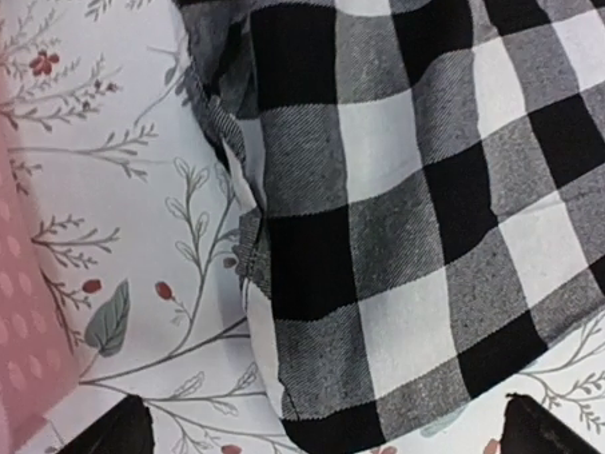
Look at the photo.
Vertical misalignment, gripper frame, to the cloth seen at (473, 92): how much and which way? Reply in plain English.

In the end effector frame, the vertical misalignment between the approach axis and the cloth seen at (473, 92) is 4.8 centimetres up.

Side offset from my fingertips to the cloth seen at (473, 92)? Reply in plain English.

With respect to the gripper tips, the lateral displacement of the cloth seen at (473, 92) is 6.1 centimetres right.

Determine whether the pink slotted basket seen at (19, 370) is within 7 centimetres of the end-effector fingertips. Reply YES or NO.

NO.

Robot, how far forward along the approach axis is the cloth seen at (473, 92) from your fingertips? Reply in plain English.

The along-axis distance from the fingertips to the cloth seen at (473, 92) works out to 12.0 centimetres.

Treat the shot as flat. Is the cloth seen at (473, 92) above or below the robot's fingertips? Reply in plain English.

The cloth seen at (473, 92) appears above the robot's fingertips in the shot.

